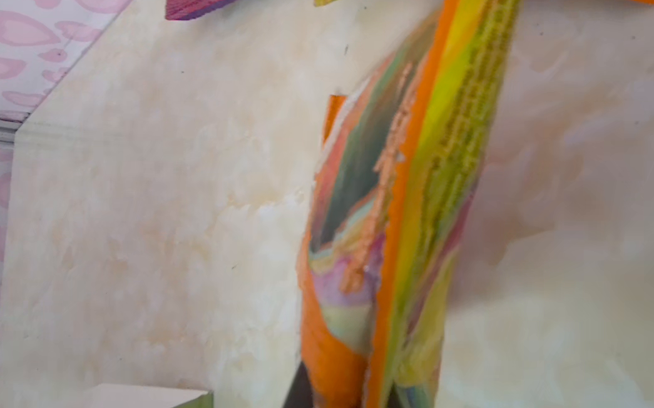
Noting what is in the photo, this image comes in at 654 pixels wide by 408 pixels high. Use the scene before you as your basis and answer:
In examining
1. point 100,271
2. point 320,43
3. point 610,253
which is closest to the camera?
point 610,253

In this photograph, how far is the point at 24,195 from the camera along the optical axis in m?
0.599

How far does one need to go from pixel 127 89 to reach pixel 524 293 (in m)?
0.382

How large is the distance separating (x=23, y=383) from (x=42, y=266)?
0.125 m

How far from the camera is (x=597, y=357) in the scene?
0.139m

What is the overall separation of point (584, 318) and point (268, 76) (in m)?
0.198

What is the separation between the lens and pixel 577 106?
14.1 cm

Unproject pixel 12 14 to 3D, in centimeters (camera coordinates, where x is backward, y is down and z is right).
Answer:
(-46.0, -20.3, -35.7)

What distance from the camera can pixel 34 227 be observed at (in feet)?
1.832

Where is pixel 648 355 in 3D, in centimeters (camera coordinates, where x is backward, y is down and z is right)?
(-13.0, 4.1, 9.6)

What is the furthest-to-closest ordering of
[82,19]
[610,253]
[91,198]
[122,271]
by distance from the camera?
[82,19], [91,198], [122,271], [610,253]

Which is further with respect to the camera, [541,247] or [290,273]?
[290,273]

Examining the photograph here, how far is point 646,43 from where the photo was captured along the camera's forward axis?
0.127 meters

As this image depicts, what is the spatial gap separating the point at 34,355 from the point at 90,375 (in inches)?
6.40

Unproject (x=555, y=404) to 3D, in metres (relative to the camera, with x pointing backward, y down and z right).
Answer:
(-0.148, 0.061, 0.076)

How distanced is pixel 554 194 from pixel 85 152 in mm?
464

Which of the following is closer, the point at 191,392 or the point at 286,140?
the point at 286,140

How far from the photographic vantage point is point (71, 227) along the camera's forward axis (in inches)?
18.42

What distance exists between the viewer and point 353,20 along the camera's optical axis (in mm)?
209

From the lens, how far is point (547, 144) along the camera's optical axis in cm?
14.7

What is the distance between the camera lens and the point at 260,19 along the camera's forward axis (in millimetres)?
262

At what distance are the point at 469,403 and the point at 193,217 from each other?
0.209 metres

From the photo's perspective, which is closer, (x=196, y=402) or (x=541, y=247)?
(x=541, y=247)
